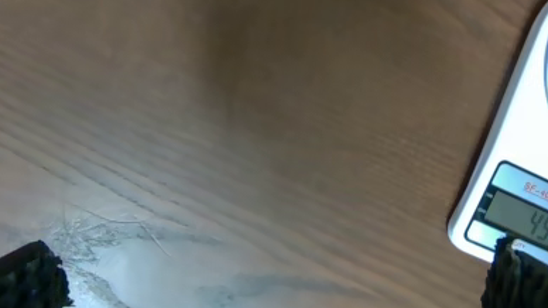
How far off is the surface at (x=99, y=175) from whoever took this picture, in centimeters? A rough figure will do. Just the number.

27

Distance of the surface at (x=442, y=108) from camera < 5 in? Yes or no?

no

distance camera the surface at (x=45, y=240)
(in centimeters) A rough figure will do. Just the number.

27

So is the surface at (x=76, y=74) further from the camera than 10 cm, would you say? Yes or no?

yes

